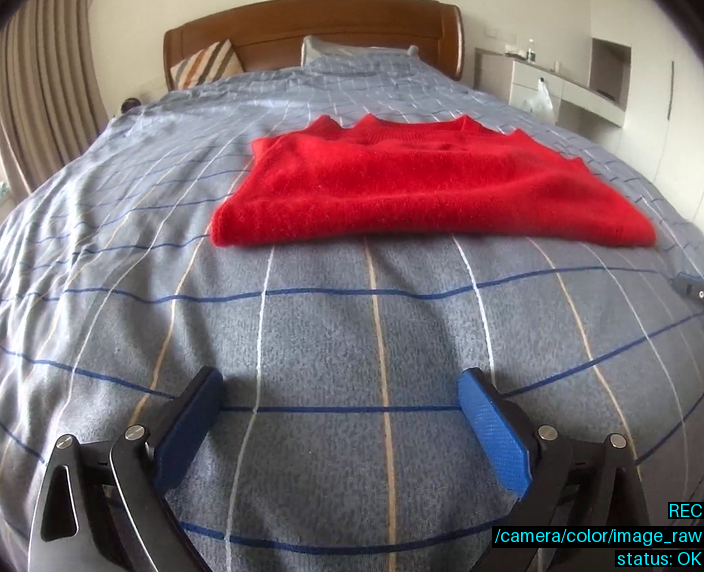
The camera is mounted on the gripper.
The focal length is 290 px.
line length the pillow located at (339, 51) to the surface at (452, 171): 1.457m
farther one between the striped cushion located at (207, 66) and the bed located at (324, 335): the striped cushion
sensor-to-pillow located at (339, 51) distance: 1.109m
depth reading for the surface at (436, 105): 0.495m
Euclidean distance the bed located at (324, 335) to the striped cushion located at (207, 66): 1.751m
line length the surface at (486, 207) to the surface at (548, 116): 1.740m
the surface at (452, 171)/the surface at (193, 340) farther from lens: the surface at (452, 171)
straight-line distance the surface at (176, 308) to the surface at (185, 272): 0.027m
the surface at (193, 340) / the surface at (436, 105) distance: 0.605m
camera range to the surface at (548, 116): 1.162m
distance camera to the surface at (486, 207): 0.144m
